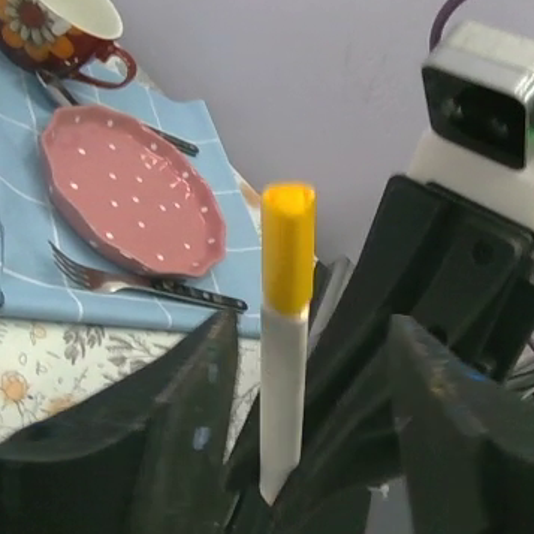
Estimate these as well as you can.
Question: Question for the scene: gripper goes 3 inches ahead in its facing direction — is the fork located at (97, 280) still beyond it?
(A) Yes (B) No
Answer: A

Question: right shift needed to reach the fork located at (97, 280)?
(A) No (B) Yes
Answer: A

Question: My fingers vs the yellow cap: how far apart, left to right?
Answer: Left 0.2 inches

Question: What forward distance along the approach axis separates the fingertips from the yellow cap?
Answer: 0.4 inches

